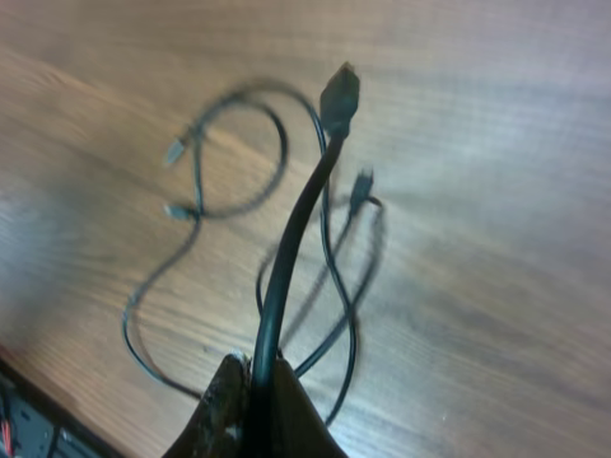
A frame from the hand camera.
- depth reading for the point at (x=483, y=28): 0.307m.
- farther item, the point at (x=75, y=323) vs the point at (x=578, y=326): The point at (x=75, y=323).
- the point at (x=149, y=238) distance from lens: 0.407m.
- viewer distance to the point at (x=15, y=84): 0.451m.
